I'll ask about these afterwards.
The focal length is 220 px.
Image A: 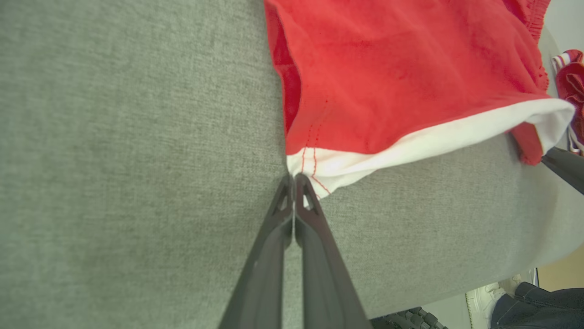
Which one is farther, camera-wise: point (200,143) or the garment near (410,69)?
Farther: the garment near (410,69)
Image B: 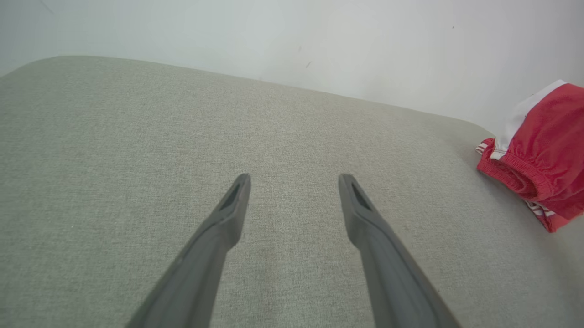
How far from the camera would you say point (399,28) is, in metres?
I'd say 0.566 meters.
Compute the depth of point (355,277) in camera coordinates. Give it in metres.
Estimated at 0.183 meters.
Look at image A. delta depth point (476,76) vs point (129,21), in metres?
Approximately 0.075 meters.
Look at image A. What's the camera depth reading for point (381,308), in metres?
Roughly 0.135 meters from the viewpoint.
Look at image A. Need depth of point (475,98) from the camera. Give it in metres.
The depth is 0.146 meters.
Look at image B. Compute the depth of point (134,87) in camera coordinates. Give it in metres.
0.292 meters, roughly.
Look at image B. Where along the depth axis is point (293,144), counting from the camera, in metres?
It's roughly 0.274 meters from the lens.
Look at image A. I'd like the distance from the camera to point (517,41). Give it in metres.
0.153 meters, roughly.
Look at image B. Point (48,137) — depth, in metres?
The depth is 0.202 meters.
